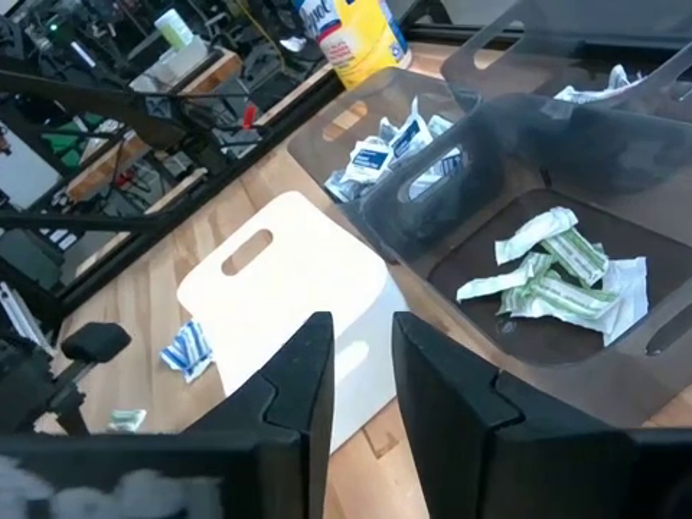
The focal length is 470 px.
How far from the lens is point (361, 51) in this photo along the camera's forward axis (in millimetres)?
637

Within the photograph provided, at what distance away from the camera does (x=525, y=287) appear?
0.296 meters

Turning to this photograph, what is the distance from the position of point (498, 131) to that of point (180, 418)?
0.358m

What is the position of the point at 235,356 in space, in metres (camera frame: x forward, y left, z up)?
(0.351, 0.084, -0.073)

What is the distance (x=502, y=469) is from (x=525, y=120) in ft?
1.015

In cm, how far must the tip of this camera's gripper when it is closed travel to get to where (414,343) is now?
2.1

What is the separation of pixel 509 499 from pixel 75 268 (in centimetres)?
96.1

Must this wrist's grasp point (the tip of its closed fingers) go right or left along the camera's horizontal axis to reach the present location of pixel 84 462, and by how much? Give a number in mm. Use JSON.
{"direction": "left", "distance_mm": 25}

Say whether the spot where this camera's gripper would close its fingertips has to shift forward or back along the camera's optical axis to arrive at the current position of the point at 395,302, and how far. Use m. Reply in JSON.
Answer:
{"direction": "forward", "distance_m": 0.167}

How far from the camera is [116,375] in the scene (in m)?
0.534

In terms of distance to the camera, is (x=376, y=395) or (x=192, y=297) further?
(x=192, y=297)

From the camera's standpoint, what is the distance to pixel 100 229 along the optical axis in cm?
72.0

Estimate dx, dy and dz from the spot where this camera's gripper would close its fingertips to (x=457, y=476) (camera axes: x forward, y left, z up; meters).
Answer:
(-0.037, -0.011, -0.015)

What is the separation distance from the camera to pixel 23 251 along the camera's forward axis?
737mm

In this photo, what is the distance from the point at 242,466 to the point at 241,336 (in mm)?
348

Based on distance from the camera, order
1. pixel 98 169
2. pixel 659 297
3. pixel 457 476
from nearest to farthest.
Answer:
pixel 457 476 → pixel 659 297 → pixel 98 169

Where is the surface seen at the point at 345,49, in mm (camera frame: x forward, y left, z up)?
(638, 2, 286)

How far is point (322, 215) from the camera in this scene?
0.356 metres

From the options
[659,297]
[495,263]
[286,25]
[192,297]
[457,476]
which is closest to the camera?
[457,476]

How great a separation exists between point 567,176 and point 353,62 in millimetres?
408

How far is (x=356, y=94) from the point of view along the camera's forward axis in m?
0.503

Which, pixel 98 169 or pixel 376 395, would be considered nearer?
pixel 376 395

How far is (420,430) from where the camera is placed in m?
0.089

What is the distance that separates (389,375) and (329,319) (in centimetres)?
20.7

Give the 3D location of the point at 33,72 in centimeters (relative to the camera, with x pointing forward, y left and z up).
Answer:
(50.2, 34.7, 20.8)

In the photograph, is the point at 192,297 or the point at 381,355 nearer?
the point at 381,355

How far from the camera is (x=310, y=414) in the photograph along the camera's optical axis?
0.209 feet
